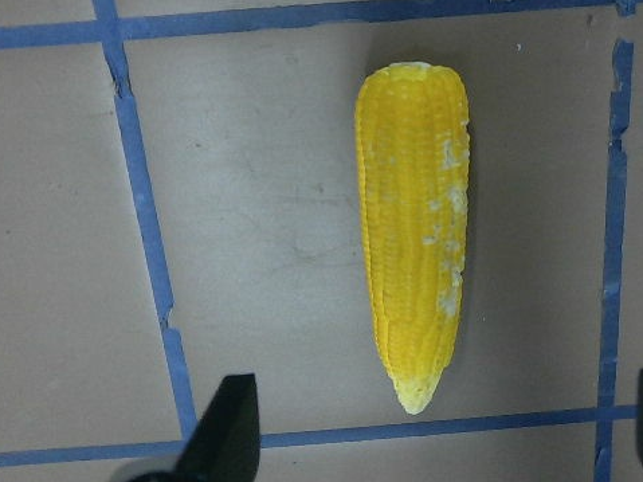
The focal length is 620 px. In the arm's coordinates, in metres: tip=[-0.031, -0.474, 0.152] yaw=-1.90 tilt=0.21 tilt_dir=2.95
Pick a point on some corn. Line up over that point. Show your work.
Corn: pixel (412, 104)
Spot straight below the gripper: (414, 213)
Gap right in the image ≈ 0.000 m
Gap up in the image ≈ 0.047 m
Image right, in the arm's axes = (cos(yaw), sin(yaw)) = (cos(-1.90), sin(-1.90)) = (-0.323, -0.946)
Image up, in the arm's axes = (-sin(yaw), cos(yaw)) = (0.946, -0.323)
Move = gap right × image right + gap up × image up = 0.000 × (-0.323, -0.946) + 0.047 × (0.946, -0.323) = (0.044, -0.015) m
Target = tip + move = (-0.031, -0.474) + (0.044, -0.015) = (0.013, -0.489) m
Distance to move = √(0.044² + (-0.015)²) = 0.046 m
Lined up to begin with (within 0.02 m)? 0.046 ≥ 0.02, so no
